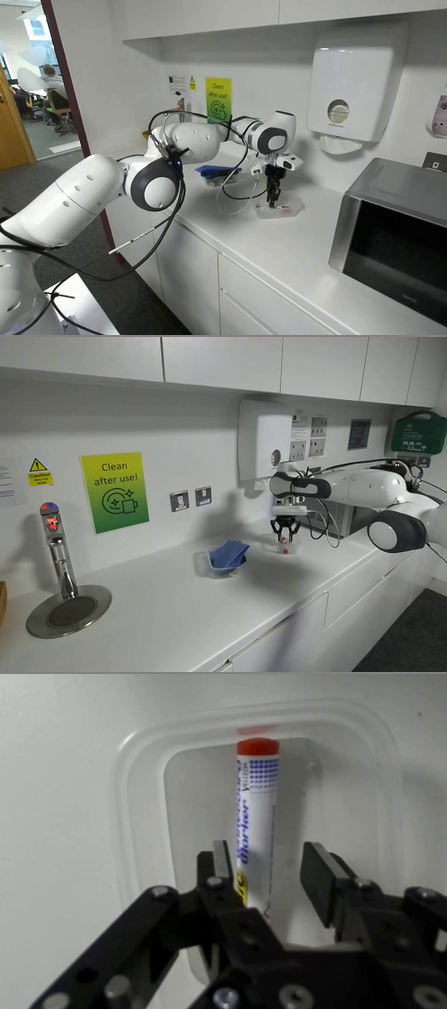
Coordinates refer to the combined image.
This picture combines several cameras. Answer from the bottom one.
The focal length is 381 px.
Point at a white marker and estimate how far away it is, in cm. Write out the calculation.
Pixel: (257, 806)
Edges: (236, 827), (274, 828)
Span in the image = sqrt((274 - 236)**2 + (828 - 827)**2) = 38 px
Physical span ~ 1.8 cm
Distance = focal length * physical span / span in the image = 381 * 1.8 / 38 = 18.0 cm
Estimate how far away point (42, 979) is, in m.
0.238
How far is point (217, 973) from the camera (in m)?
0.111
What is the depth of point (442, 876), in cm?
21.2
